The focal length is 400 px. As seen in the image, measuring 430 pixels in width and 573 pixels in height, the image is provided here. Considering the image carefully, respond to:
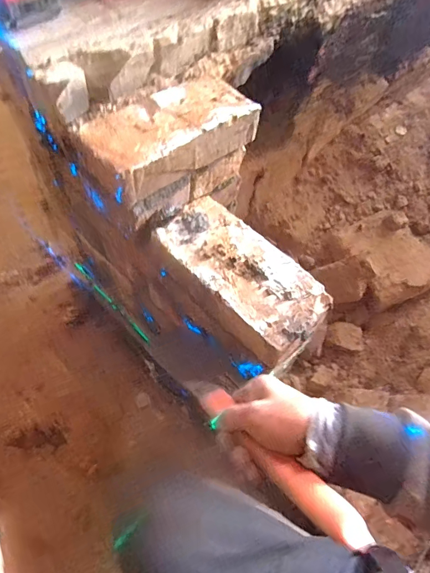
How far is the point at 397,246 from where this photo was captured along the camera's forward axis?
0.993 metres

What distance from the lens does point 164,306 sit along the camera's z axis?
0.626 meters

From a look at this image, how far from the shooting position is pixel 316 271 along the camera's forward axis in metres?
0.979

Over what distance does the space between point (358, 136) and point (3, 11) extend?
99.9 cm

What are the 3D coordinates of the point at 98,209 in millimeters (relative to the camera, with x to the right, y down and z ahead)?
(-171, -113, 581)

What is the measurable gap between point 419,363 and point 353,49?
776 millimetres

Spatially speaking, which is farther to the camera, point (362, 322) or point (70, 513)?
point (362, 322)

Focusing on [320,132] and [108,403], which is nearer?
[108,403]

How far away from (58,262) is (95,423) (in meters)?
0.436

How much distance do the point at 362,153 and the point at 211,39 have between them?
726mm

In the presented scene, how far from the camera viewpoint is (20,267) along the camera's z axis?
103.0 cm

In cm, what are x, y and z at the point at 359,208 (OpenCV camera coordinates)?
(39.9, -21.6, 109.2)

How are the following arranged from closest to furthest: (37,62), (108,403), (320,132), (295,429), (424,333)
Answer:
(295,429), (37,62), (108,403), (424,333), (320,132)

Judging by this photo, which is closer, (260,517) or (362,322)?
(260,517)

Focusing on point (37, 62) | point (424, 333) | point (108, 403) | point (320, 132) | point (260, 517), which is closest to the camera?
point (37, 62)

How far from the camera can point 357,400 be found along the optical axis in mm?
851

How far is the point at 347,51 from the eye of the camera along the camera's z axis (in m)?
0.951

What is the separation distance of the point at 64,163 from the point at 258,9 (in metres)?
0.394

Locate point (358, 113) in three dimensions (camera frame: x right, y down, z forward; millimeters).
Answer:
(438, -526, 1208)

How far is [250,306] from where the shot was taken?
0.457 meters

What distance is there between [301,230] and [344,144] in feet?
1.097

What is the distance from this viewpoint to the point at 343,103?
3.665ft

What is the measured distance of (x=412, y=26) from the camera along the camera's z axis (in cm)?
113.4
